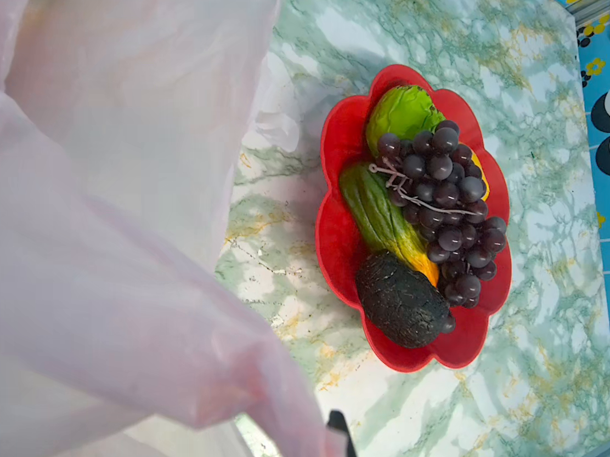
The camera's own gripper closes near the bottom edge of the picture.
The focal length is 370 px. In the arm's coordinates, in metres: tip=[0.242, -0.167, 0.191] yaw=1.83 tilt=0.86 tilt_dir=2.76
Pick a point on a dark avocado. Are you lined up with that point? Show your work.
Dark avocado: pixel (406, 307)
Going straight down, the gripper lands at: (158, 350)
Gap right in the picture ≈ 0.162 m
Gap up in the picture ≈ 0.023 m
Picture right, in the arm's axes = (cos(yaw), sin(yaw)) = (cos(1.83), sin(1.83)) = (-0.256, 0.967)
Picture up, in the arm's axes = (-sin(yaw), cos(yaw)) = (-0.967, -0.256)
Move = gap right × picture right + gap up × picture up = 0.162 × (-0.256, 0.967) + 0.023 × (-0.967, -0.256) = (-0.064, 0.151) m
Target = tip + move = (0.242, -0.167) + (-0.064, 0.151) = (0.178, -0.016) m
Length of the move = √((-0.064)² + 0.151²) = 0.164 m
Lined up (within 0.02 m)? 0.164 ≥ 0.02, so no
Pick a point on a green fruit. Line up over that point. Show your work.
Green fruit: pixel (406, 113)
Going straight down, the gripper lands at: (158, 350)
Gap right in the picture ≈ 0.164 m
Gap up in the picture ≈ 0.170 m
Picture right, in the arm's axes = (cos(yaw), sin(yaw)) = (cos(1.83), sin(1.83)) = (-0.256, 0.967)
Picture up, in the arm's axes = (-sin(yaw), cos(yaw)) = (-0.967, -0.256)
Move = gap right × picture right + gap up × picture up = 0.164 × (-0.256, 0.967) + 0.170 × (-0.967, -0.256) = (-0.206, 0.115) m
Target = tip + move = (0.242, -0.167) + (-0.206, 0.115) = (0.036, -0.052) m
Length of the move = √((-0.206)² + 0.115²) = 0.236 m
Lined up before moving (within 0.02 m)? 0.236 ≥ 0.02, so no
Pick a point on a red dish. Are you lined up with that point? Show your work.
Red dish: pixel (454, 348)
Going straight down, the gripper lands at: (158, 350)
Gap right in the picture ≈ 0.240 m
Gap up in the picture ≈ -0.013 m
Picture right, in the arm's axes = (cos(yaw), sin(yaw)) = (cos(1.83), sin(1.83)) = (-0.256, 0.967)
Picture up, in the arm's axes = (-sin(yaw), cos(yaw)) = (-0.967, -0.256)
Move = gap right × picture right + gap up × picture up = 0.240 × (-0.256, 0.967) + (-0.013) × (-0.967, -0.256) = (-0.049, 0.235) m
Target = tip + move = (0.242, -0.167) + (-0.049, 0.235) = (0.193, 0.068) m
Length of the move = √((-0.049)² + 0.235²) = 0.240 m
Lined up (within 0.02 m)? 0.240 ≥ 0.02, so no
